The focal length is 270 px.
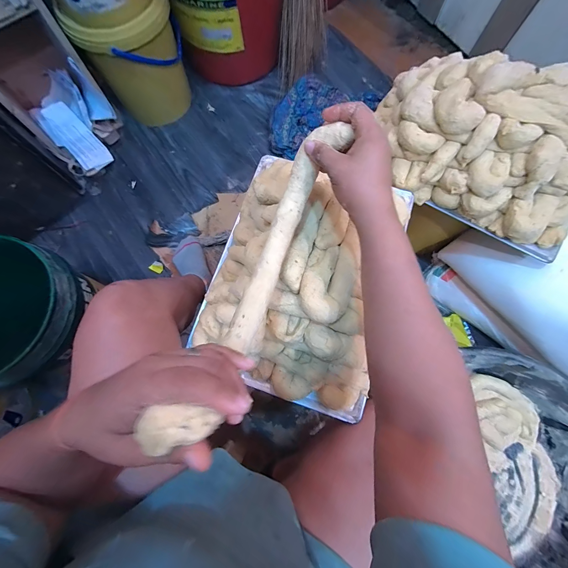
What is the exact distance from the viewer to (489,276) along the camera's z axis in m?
0.686

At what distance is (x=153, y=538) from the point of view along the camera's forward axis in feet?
0.779

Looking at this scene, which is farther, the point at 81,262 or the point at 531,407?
the point at 81,262

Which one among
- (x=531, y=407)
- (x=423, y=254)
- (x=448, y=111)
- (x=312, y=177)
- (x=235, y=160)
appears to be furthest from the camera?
(x=235, y=160)

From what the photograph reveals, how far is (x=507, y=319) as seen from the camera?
0.693 m

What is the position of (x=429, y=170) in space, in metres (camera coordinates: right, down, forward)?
(0.280, -0.217, 0.518)

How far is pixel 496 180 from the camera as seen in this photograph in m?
0.481

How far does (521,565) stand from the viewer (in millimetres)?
605

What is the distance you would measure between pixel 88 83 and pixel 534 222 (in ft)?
3.892

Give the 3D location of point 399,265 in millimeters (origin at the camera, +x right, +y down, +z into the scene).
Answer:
(113, -18, 264)

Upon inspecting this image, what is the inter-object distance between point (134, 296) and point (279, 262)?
0.233 m

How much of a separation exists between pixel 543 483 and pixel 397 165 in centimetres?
83.8

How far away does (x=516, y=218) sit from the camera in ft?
1.640

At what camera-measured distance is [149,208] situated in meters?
0.885

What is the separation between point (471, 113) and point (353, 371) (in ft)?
1.585

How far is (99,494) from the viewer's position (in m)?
0.319

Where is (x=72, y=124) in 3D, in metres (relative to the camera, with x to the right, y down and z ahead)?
(-0.667, -0.502, 0.853)

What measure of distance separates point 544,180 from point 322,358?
0.500 m

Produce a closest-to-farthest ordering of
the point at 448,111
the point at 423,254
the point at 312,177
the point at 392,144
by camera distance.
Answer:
the point at 312,177
the point at 448,111
the point at 392,144
the point at 423,254

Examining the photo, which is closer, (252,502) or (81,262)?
(252,502)

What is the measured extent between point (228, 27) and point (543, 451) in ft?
4.767

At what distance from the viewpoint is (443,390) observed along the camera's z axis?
0.247 metres

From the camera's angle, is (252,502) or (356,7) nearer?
(252,502)
